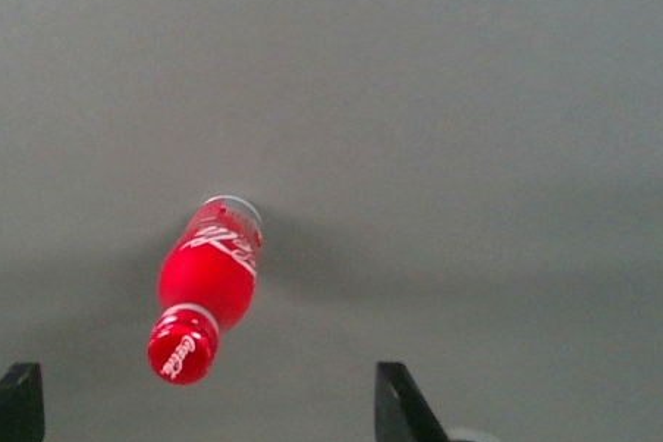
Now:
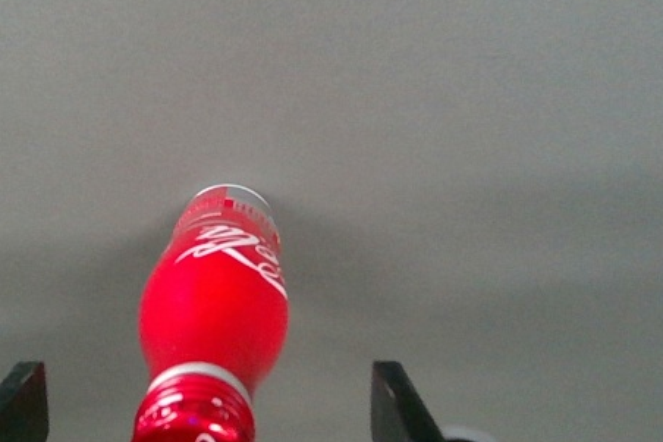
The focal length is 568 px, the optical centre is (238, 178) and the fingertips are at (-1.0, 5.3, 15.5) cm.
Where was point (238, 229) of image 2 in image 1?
[222, 229]
